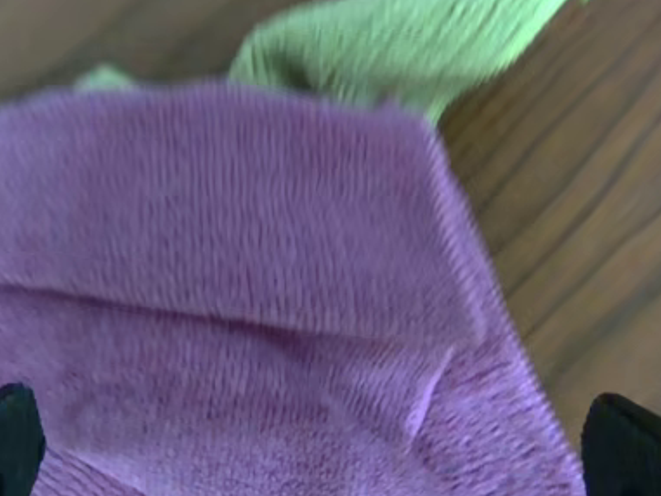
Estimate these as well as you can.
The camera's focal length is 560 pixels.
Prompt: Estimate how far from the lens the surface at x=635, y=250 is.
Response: About 0.172 m from the camera.

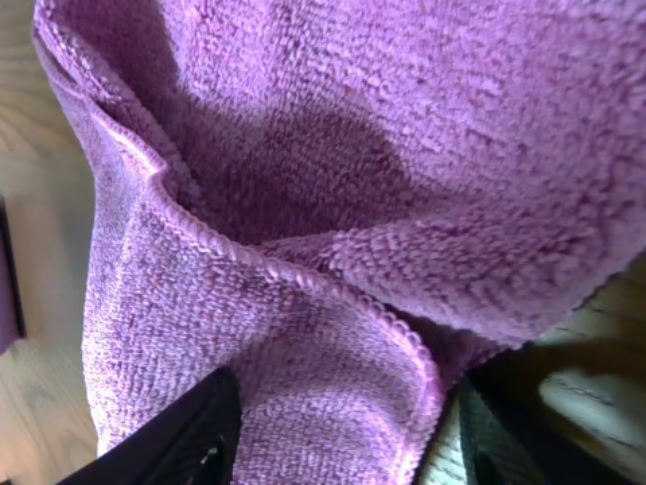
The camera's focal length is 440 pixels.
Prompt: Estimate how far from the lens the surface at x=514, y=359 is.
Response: About 0.086 m from the camera.

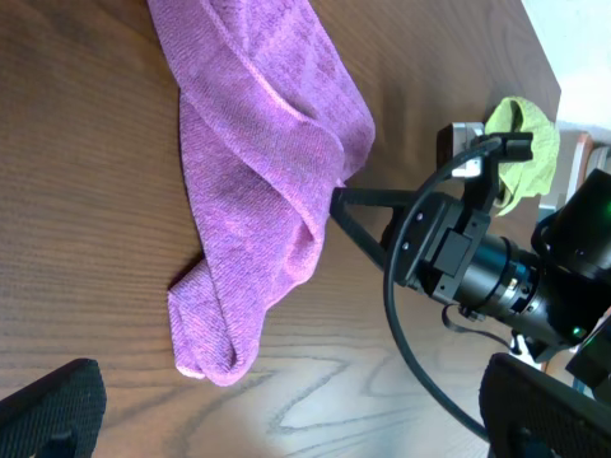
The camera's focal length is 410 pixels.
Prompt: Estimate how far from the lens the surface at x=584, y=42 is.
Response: About 0.743 m from the camera.

